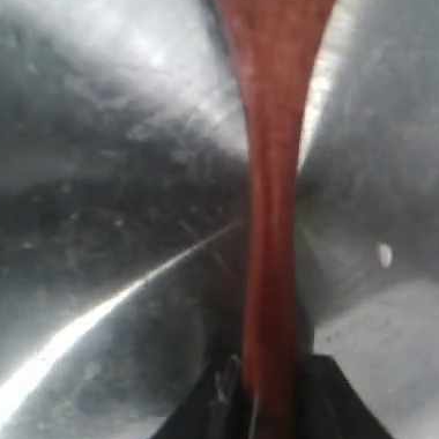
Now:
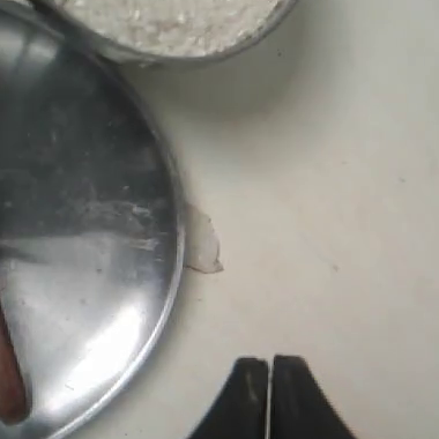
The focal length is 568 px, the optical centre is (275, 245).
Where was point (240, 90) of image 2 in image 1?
out of view
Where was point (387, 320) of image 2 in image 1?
out of view
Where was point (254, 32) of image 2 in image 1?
out of view
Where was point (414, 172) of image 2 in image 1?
out of view
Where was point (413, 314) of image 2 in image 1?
out of view
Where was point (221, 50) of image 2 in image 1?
out of view
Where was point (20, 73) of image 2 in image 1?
out of view
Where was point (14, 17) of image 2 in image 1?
out of view
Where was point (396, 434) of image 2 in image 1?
out of view
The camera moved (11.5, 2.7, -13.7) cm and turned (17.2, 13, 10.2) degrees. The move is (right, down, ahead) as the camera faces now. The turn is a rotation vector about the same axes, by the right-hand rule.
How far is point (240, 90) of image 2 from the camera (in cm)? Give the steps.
Match in image 1: out of view, so can't triangulate
Depth: about 30.0 cm
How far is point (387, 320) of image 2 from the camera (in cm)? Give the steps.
Match in image 1: out of view, so can't triangulate
Depth: about 36.3 cm
